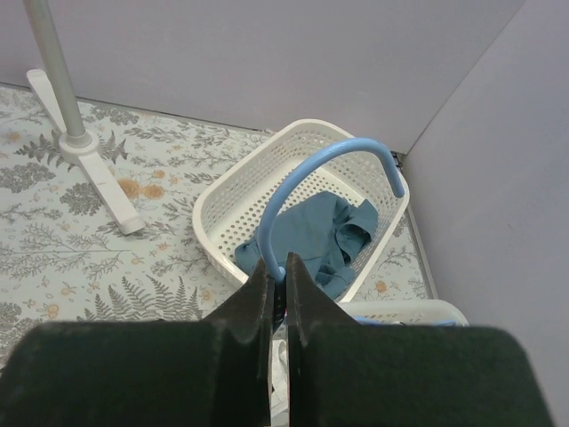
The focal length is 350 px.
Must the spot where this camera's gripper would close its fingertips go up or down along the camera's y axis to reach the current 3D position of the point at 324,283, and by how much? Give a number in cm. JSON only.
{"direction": "down", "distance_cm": 7.2}

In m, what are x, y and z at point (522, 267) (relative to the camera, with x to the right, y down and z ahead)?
(0.333, 0.070, 0.485)

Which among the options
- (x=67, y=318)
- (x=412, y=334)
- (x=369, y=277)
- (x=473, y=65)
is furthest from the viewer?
(x=473, y=65)

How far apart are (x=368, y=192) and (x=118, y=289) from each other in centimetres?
44.7

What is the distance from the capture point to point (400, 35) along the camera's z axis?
0.585 m

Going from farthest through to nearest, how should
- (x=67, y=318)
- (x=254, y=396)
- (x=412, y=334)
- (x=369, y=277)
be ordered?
(x=369, y=277) → (x=67, y=318) → (x=254, y=396) → (x=412, y=334)

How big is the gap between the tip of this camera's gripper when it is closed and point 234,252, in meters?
0.384

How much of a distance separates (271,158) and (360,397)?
57.9cm

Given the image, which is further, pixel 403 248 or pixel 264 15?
pixel 403 248

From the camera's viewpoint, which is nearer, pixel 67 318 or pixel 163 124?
pixel 67 318

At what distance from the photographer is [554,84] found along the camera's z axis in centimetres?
47.7

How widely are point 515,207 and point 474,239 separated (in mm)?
87

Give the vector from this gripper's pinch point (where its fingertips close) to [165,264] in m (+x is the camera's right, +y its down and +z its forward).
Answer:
(-0.165, 0.047, 0.339)

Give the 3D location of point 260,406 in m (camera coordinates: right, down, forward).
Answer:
(-0.005, 0.038, 0.070)

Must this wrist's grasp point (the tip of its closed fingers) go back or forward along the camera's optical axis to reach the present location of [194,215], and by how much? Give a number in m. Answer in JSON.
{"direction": "forward", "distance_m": 0.294}

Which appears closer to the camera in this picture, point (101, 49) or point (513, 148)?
point (513, 148)

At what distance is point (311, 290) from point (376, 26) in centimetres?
59.6

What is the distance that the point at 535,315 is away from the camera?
0.458 m

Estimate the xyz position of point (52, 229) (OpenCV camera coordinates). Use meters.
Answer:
(-0.317, 0.016, 0.472)

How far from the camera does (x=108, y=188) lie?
0.511 metres

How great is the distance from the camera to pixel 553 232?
0.450 meters

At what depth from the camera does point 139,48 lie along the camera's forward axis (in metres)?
0.581

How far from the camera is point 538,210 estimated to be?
474mm

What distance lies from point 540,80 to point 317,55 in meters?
0.341

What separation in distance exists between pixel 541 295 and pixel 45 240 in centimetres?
65.9

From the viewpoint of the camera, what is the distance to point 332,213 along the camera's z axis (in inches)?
20.87

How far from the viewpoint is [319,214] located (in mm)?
522
